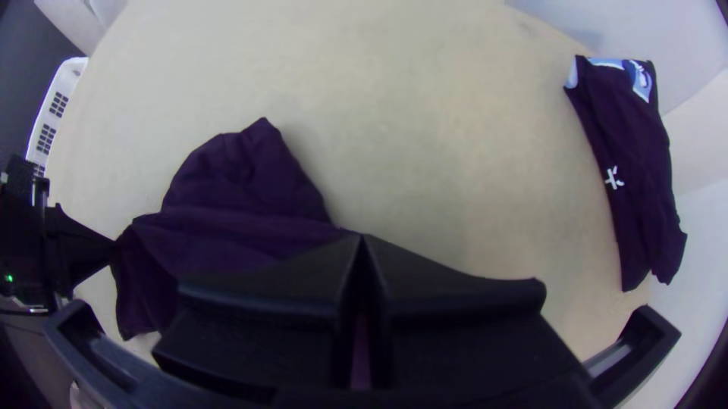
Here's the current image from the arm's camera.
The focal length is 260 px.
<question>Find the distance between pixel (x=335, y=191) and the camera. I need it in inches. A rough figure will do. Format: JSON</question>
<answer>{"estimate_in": 9}</answer>
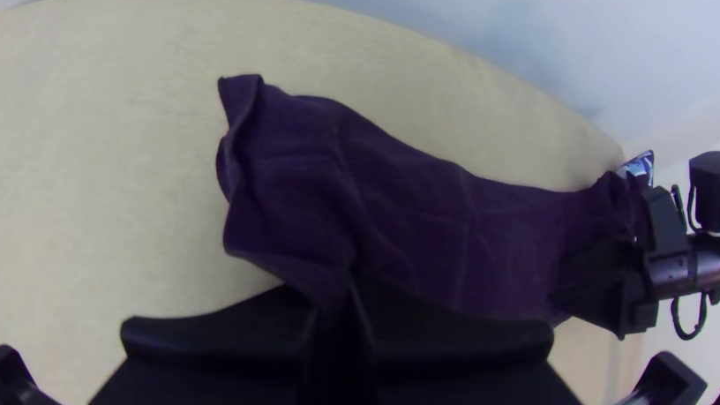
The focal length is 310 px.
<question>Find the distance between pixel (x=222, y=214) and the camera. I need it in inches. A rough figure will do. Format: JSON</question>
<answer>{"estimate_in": 7}</answer>
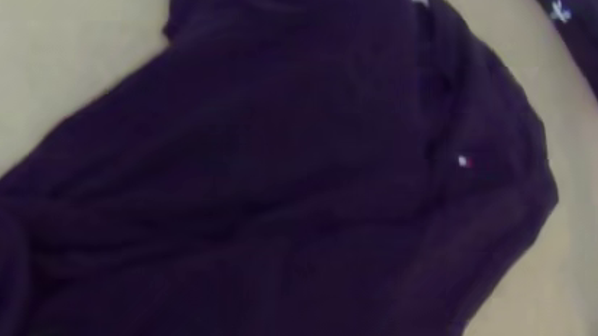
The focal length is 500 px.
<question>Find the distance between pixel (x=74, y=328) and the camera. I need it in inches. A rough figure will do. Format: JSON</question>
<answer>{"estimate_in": 9}</answer>
